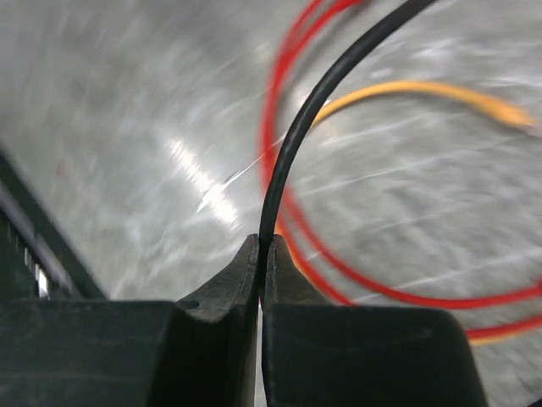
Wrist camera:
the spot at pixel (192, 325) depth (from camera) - 4 centimetres
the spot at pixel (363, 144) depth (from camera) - 22 centimetres
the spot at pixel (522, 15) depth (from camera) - 21 centimetres
